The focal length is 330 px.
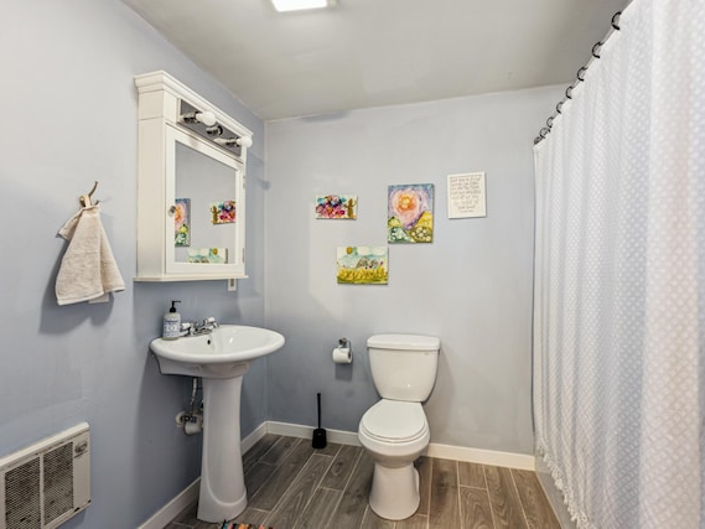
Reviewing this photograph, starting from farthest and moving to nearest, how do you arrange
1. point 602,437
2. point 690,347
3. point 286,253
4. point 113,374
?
1. point 286,253
2. point 113,374
3. point 602,437
4. point 690,347

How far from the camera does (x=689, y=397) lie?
742 millimetres

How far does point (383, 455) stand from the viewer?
1.54 m

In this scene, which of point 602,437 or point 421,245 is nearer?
point 602,437

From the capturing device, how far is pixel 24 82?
41.6 inches

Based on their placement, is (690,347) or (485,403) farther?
(485,403)

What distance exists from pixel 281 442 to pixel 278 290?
1.09 metres

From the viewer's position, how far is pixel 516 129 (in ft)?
6.69

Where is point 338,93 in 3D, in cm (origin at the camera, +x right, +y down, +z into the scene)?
(-9, -109, 209)

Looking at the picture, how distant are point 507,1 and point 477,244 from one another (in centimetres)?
122

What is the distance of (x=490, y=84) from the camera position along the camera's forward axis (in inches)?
78.0

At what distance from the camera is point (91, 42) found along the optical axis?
1.26 metres

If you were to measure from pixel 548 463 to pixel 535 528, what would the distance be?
293 millimetres

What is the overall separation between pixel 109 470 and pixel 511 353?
212cm

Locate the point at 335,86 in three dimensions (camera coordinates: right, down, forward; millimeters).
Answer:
(-107, -1099, 2008)

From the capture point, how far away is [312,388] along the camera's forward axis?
2.38 m

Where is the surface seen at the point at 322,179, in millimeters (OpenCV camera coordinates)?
(-215, -617, 2353)

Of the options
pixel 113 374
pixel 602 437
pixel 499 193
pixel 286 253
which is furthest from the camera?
pixel 286 253

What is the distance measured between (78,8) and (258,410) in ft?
7.73

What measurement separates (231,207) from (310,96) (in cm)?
90

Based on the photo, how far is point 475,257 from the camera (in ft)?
6.86

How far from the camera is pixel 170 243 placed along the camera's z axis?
4.77 feet

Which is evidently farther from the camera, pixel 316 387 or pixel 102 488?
pixel 316 387
